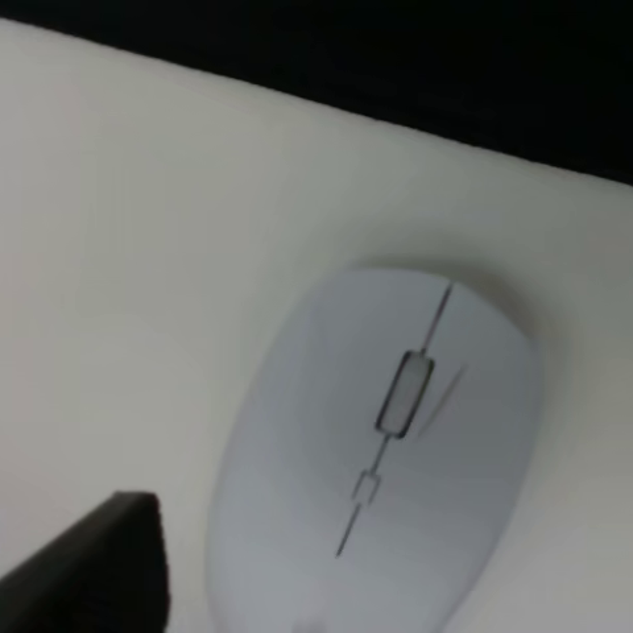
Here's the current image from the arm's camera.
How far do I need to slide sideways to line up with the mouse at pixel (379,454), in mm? 11 millimeters to the left
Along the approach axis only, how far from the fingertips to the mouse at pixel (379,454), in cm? 6.5 centimeters
